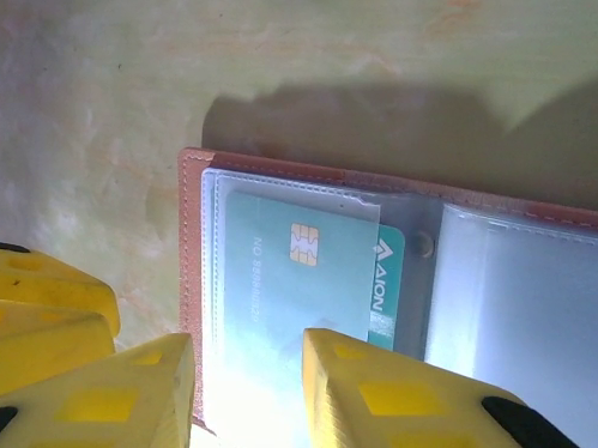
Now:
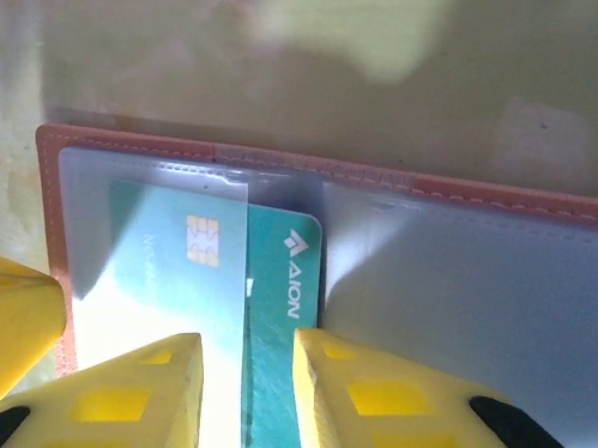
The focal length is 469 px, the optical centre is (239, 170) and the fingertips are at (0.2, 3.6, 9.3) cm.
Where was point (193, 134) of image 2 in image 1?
[332, 163]
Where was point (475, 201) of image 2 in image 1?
[584, 225]
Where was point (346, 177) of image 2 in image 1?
[466, 202]
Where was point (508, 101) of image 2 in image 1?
out of view
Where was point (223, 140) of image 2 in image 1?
[357, 168]
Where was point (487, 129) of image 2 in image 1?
out of view
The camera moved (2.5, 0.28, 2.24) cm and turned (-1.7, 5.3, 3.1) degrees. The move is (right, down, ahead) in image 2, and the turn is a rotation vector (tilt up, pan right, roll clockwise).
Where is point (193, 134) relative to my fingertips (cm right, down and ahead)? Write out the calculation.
Match in image 1: (332, 163)
Lens distortion: small
Without the rotation = (332, 163) rotated by (1.7, -5.3, -3.1) degrees = (287, 145)
Disparity in x = 287 - 193 = 94 px
Pixels from centre = 287 - 239 = 48 px
Depth = (focal length * move right - pixels from centre * move ahead) / disparity = (469 * 2.5 - 48 * 2.24) / 94 = (1172.5 - 107.52) / 94 = 1064.98 / 94 = 11.3 cm
Right of the camera = (x - centre x) * depth / focal length = (193 - 239) * 11.3 / 469 = -1.1 cm
Down from the camera = (y - centre y) * depth / focal length = (134 - 170) * 11.3 / 469 = -0.9 cm
Offset = (right, down, depth) - fingertips = (-1.1, -0.9, 11.3) - (0.2, 3.6, 9.3) = (-1.3, -4.5, 2.0) cm
If I closed now, would that point be between the fingertips? no
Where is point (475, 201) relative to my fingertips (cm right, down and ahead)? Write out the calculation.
Match in image 1: (584, 225)
Lens distortion: too large to triangulate
Estimated depth ~ 8.1 cm
Right of the camera = (x - centre x) * depth / focal length = (475 - 239) * 8.1 / 469 = 4.1 cm
Down from the camera = (y - centre y) * depth / focal length = (201 - 170) * 8.1 / 469 = 0.5 cm
Offset = (right, down, depth) - fingertips = (4.1, 0.5, 8.1) - (0.2, 3.6, 9.3) = (3.9, -3.1, -1.2) cm
If I closed now, would that point be between the fingertips? no
